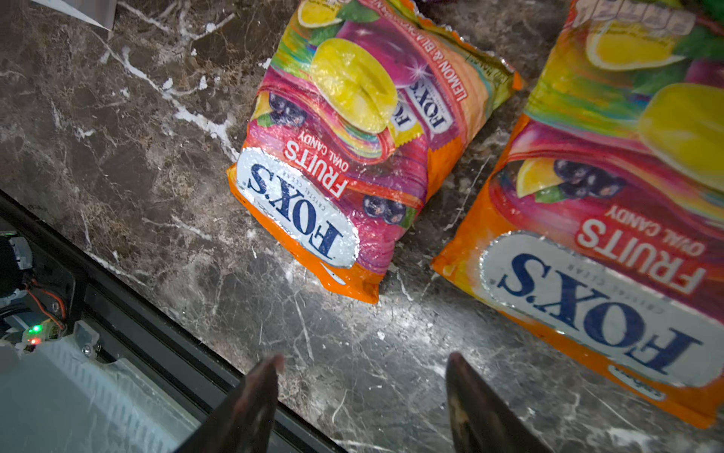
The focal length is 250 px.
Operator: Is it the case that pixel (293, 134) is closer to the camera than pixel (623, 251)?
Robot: No
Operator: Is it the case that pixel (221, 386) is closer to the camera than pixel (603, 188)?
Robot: No
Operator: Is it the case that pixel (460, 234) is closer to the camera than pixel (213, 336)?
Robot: Yes
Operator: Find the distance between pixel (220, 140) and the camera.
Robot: The picture puts pixel (220, 140) at a depth of 20.0 cm.
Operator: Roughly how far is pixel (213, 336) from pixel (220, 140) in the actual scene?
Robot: distance from pixel (213, 336) to pixel (220, 140) is roughly 15.2 cm
